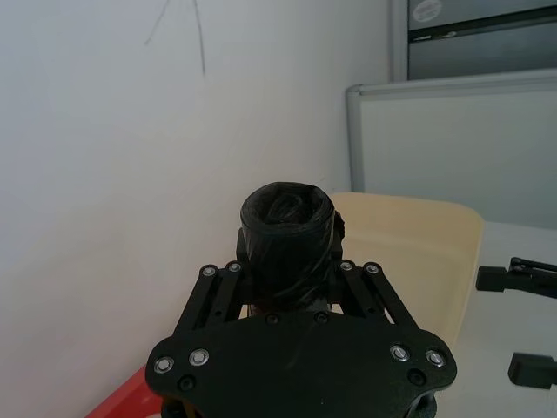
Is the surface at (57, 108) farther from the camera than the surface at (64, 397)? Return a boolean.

false

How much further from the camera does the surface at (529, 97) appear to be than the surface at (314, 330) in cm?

44.4

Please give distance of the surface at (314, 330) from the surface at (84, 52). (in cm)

30.6

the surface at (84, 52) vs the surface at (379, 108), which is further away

surface at (379, 108)

